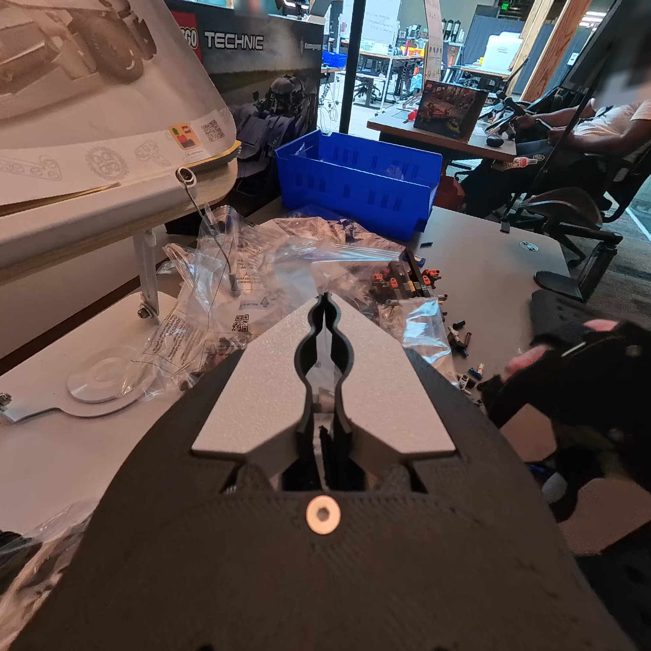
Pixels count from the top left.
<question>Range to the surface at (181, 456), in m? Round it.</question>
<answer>0.06 metres.</answer>
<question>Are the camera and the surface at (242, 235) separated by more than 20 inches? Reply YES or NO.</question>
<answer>NO.</answer>
